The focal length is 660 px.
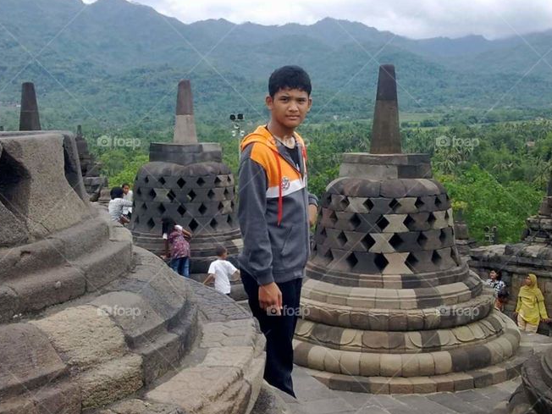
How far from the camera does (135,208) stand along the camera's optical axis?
35.4 feet

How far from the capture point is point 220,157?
1102 centimetres

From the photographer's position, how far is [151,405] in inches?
85.7

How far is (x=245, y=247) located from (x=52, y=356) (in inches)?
44.7

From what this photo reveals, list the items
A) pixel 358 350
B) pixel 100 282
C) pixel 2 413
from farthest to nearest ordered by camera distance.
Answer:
pixel 358 350 → pixel 100 282 → pixel 2 413

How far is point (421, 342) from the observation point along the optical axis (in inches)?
273

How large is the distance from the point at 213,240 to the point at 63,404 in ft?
28.1

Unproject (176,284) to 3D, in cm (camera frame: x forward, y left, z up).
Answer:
(297, 45, -35)

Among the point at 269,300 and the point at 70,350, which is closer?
the point at 70,350

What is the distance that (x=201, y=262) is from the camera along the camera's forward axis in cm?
1038

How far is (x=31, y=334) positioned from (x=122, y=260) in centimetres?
75

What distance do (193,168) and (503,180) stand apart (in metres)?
40.3

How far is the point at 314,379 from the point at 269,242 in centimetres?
389

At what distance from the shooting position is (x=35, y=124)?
10847 mm

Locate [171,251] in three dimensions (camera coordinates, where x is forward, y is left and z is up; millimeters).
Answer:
(9622, 1529, -642)

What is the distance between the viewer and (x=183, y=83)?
10655 mm

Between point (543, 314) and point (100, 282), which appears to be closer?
point (100, 282)

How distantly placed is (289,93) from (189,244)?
7413 mm

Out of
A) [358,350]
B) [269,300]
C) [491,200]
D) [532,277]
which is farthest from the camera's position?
[491,200]

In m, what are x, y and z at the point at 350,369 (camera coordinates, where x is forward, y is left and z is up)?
(6.77, -0.76, -1.66)

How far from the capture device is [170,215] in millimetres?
10486

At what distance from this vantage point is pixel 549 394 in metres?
4.79

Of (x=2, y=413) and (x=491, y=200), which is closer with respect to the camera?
(x=2, y=413)
